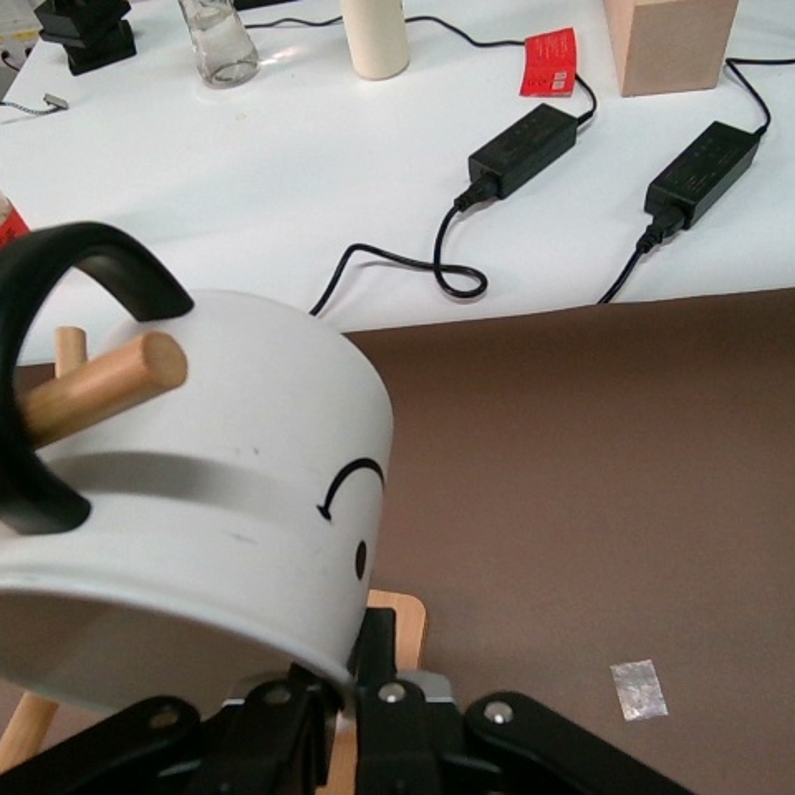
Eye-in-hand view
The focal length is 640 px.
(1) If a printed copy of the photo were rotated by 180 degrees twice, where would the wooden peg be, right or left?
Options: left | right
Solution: left
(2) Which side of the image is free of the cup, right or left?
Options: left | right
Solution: right
